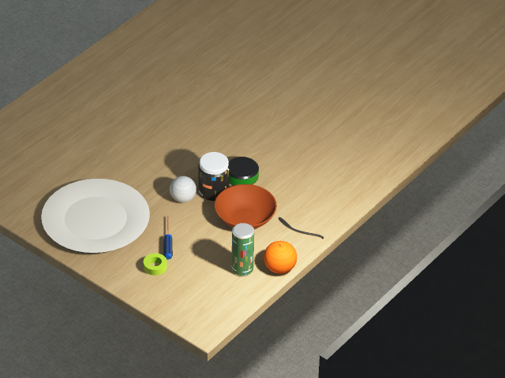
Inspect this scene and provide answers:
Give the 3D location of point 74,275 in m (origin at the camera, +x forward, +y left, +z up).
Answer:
(4.741, 0.430, -0.209)

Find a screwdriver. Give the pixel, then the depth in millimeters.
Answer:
(168,243), 4778 millimeters

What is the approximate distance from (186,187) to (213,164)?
0.288 ft

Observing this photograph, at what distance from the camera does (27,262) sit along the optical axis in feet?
19.520

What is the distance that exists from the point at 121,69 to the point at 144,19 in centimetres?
23.0

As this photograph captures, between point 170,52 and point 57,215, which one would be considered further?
point 170,52

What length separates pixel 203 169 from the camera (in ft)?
15.952

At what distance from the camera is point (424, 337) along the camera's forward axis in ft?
15.181

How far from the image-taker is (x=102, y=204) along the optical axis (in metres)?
4.900

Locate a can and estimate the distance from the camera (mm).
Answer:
(243, 171), 4953 mm

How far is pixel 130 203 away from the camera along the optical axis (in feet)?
16.060

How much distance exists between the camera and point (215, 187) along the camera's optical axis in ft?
16.024

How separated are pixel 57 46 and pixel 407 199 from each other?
137.8 cm

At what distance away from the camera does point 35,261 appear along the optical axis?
19.530 feet

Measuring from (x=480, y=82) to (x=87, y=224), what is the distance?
3.861 ft

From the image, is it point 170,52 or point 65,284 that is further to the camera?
point 65,284

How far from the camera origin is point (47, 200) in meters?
4.892

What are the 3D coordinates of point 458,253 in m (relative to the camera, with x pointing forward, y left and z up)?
(4.560, -0.480, -0.151)

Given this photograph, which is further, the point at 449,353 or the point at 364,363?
the point at 449,353
